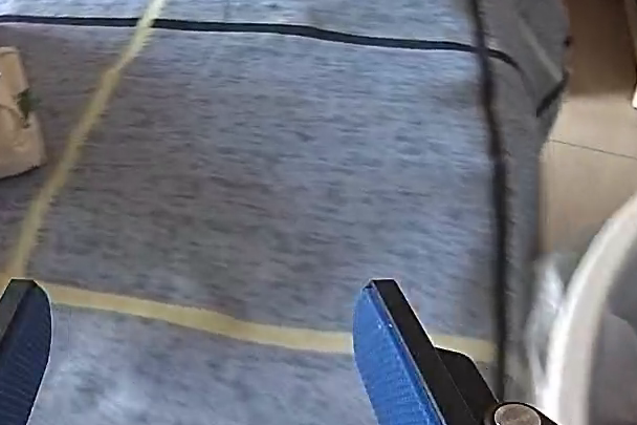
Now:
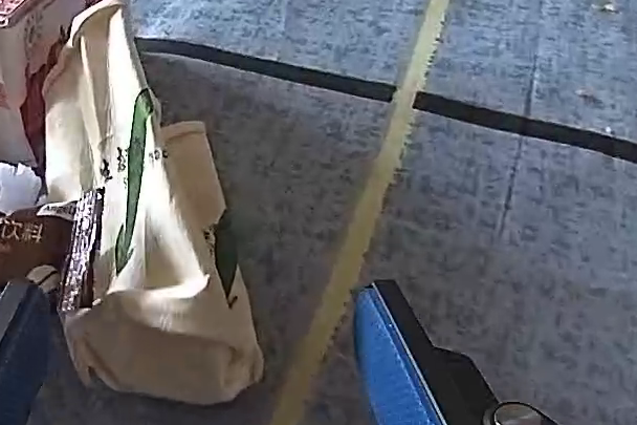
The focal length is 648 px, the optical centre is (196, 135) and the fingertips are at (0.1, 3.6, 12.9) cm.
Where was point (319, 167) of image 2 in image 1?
[86, 62]
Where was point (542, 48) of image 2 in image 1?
out of view
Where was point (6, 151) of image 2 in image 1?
out of view
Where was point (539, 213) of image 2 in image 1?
[223, 66]
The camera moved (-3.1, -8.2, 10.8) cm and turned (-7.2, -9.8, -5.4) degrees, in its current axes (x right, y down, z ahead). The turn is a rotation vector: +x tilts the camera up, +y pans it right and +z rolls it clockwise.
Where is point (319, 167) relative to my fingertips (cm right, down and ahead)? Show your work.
In image 1: (86, 62)
Lens distortion: small
Without the rotation = (86, 62) rotated by (7.2, 9.8, 5.4) degrees = (208, -26)
Parallax in y = -26 - 167 = -193 px
Pixels from centre = -26 - 135 = -161 px
Depth = (focal length · move down - pixels from centre · move ahead) / parallax = (648 · (-8.2) - (-161) · 10.8) / (-193) = (-5313.6 - (-1738.8)) / (-193) = -3574.8 / (-193) = 18.5 cm
Right of the camera = (x - centre x) · depth / focal length = (319 - 196) · 18.5 / 648 = 3.5 cm
Down from the camera = (y - centre y) · depth / focal length = (167 - 135) · 18.5 / 648 = 0.9 cm
From the fingertips = (right, down, depth) - fingertips = (3.5, 0.9, 18.5) - (0.1, 3.6, 12.9) = (3.4, -2.7, 5.6) cm
Would closing now pinch that exact spot? no
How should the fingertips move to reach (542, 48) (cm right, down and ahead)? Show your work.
In image 1: out of view, so can't triangulate
Depth ≈ 20.1 cm
Right of the camera ≈ 12.0 cm
Down from the camera ≈ -3.0 cm
From the fingertips = (right, down, depth) - fingertips = (12.0, -3.0, 20.1) - (0.1, 3.6, 12.9) = (11.9, -6.6, 7.2) cm
Would closing now pinch that exact spot? no
